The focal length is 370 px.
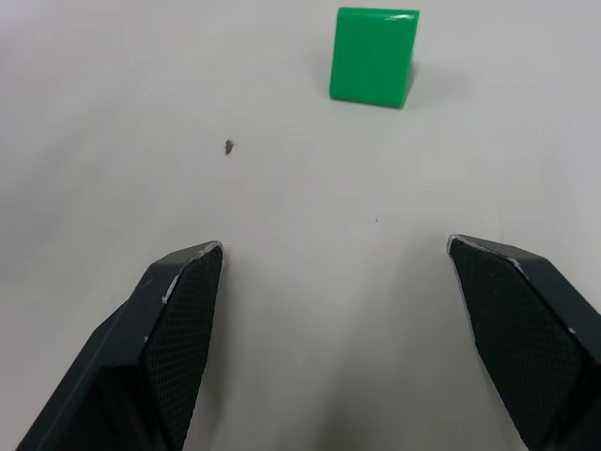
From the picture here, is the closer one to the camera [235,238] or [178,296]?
[178,296]

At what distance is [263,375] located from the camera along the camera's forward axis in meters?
0.09

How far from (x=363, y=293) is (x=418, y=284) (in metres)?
0.01

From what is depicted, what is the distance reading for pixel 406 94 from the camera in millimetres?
140

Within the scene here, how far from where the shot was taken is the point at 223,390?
88 millimetres

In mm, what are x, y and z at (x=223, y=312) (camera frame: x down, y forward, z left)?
(24, 99, 21)

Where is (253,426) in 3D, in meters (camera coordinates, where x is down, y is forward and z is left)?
(0.047, 0.083, 0.011)

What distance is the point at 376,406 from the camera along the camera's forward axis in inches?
3.27

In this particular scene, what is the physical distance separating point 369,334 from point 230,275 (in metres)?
0.04

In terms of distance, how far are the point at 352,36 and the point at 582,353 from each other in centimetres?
11.3

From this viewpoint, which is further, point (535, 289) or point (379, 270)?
point (379, 270)

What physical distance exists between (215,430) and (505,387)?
0.210ft

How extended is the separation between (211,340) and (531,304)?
72mm

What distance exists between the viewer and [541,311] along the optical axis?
0.06 m

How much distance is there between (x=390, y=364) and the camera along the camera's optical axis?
0.09 meters

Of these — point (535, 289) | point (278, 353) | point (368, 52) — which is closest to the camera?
point (535, 289)

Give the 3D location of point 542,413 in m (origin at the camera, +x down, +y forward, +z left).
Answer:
(0.035, 0.066, -0.044)

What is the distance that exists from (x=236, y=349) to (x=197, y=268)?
2.7 cm

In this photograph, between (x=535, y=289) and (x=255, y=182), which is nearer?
(x=535, y=289)

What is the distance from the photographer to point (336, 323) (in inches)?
3.70

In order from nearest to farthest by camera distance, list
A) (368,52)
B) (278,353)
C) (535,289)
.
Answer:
(535,289)
(278,353)
(368,52)

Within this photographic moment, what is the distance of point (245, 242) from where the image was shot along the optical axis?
10.9 centimetres

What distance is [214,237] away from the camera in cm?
11.2
